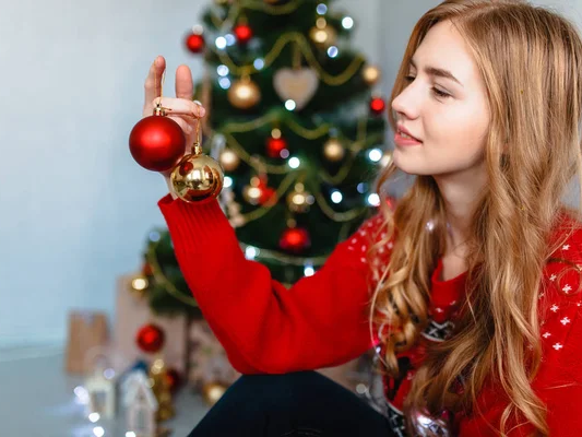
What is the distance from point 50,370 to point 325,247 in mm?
1183

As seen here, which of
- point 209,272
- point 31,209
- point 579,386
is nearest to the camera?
point 579,386

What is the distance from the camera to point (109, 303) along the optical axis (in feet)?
9.20

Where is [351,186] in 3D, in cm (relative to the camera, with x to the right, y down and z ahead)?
(19, -10, 210)

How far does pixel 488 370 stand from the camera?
100 centimetres

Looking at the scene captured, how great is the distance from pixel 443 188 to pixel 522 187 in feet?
0.52

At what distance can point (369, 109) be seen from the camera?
2.10 m

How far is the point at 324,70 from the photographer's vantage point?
2.09 meters

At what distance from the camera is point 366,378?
7.07ft

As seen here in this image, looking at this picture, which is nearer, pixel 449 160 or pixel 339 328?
pixel 449 160

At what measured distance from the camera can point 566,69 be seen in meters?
1.00

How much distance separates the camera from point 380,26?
8.79 ft

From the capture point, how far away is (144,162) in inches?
35.5

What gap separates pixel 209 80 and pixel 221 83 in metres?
0.04

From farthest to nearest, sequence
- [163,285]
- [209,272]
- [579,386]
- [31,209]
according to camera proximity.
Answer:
[31,209] > [163,285] > [209,272] > [579,386]

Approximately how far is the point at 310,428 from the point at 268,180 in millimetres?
1036

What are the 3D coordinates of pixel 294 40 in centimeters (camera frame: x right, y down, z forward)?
(1, -55, 203)

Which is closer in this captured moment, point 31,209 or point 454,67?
point 454,67

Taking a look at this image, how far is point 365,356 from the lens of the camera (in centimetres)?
222

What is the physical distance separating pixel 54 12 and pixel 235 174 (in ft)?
3.83

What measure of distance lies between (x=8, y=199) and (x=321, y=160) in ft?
4.44

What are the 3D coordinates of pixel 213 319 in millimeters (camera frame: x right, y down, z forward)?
(-132, 173, 1113)

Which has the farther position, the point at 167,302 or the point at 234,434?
the point at 167,302
